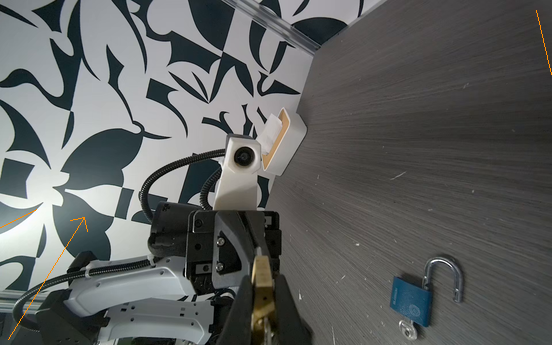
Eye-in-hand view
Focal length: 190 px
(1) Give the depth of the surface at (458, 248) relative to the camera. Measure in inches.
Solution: 8.0
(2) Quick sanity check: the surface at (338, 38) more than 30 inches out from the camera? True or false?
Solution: False
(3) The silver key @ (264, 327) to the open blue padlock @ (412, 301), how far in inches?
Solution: 9.1
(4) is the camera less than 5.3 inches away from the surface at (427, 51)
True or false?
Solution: False
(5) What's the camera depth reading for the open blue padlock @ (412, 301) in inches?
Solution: 8.5
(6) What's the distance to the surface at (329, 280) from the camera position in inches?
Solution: 13.6
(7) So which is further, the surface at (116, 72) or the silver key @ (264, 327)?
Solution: surface at (116, 72)
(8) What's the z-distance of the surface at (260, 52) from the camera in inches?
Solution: 26.4
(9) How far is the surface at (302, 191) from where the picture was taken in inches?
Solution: 19.8
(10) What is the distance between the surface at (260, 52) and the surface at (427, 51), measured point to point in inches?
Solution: 20.2
